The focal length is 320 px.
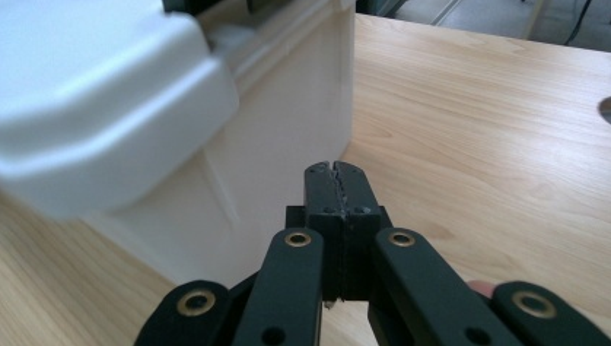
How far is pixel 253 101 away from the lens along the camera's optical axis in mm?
135

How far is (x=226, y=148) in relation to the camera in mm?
130

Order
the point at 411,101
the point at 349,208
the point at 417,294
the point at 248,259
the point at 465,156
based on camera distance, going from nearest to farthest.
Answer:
the point at 417,294, the point at 349,208, the point at 248,259, the point at 465,156, the point at 411,101

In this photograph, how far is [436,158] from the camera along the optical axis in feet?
0.745

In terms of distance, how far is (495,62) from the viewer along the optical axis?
0.963 feet

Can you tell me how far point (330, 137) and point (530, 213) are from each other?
13.0cm

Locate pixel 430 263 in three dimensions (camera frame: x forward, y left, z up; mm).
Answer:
(63, -25, -18)

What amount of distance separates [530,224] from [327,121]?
0.443ft

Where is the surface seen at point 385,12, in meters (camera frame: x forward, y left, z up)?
(1.590, -0.405, 0.810)

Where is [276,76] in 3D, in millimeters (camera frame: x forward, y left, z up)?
(143, 13, 43)

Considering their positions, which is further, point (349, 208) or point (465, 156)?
point (465, 156)

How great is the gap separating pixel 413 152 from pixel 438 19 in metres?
1.673

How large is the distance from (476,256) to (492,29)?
1.689 m

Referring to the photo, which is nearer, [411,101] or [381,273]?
[381,273]

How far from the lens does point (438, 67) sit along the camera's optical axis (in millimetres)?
299

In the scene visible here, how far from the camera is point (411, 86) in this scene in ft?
0.932

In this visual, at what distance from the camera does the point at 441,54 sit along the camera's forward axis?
1.027 feet

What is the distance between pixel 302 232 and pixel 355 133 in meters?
0.190

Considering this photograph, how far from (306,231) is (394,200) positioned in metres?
0.146

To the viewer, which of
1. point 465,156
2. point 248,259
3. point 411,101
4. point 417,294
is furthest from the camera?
point 411,101

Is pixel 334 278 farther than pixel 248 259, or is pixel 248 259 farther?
pixel 248 259

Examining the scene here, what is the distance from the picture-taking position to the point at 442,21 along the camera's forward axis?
159.2cm

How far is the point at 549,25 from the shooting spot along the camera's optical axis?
140.7cm
